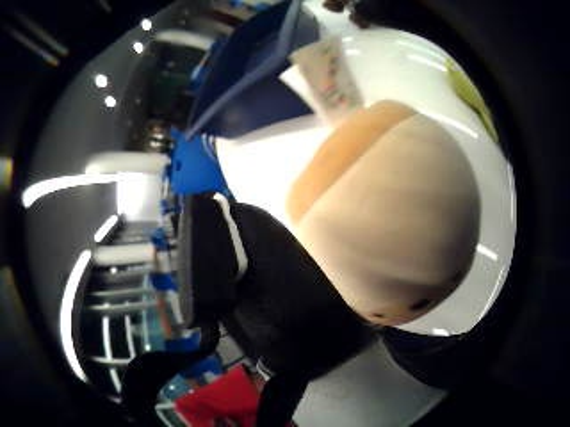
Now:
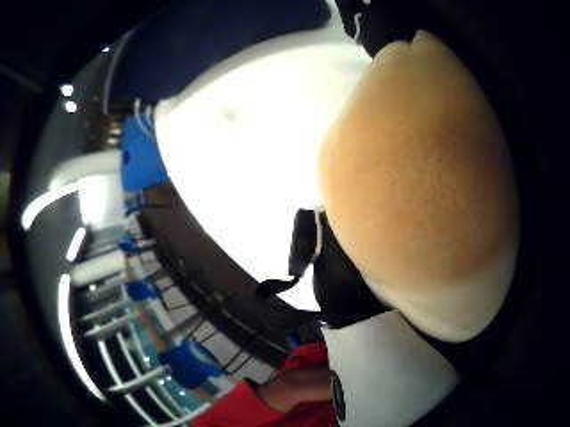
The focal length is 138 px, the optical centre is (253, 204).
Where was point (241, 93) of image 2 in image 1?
[274, 150]
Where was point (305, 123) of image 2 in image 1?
[300, 171]
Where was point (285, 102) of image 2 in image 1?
[293, 159]
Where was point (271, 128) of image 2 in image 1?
[286, 172]
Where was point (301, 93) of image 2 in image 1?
[301, 156]
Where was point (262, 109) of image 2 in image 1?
[283, 161]
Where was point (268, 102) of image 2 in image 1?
[286, 158]
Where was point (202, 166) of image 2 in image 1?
[249, 185]
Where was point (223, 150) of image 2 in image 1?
[263, 179]
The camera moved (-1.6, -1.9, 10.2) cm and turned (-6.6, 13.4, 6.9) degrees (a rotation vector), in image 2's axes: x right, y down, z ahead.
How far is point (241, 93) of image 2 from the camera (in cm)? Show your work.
Same point in image 1: (274, 150)
Lens distortion: too large to triangulate
Estimated depth ≈ 8.9 cm
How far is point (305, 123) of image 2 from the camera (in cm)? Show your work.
Same point in image 1: (300, 171)
Lens distortion: too large to triangulate
Estimated depth ≈ 7.1 cm
